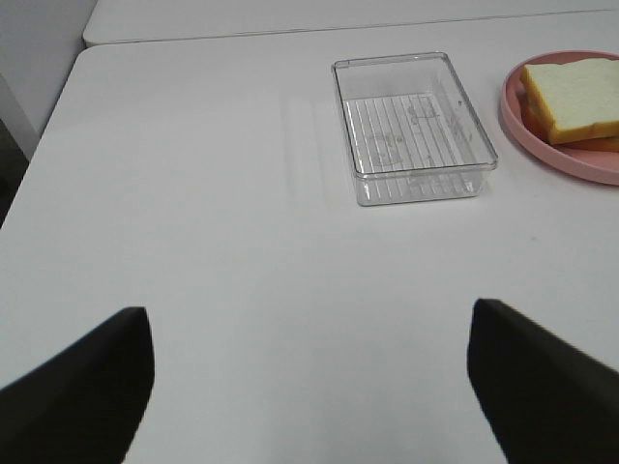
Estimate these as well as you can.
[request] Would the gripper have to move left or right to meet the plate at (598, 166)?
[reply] Right.
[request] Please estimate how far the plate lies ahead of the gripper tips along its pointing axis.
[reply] Approx. 34.1 centimeters.
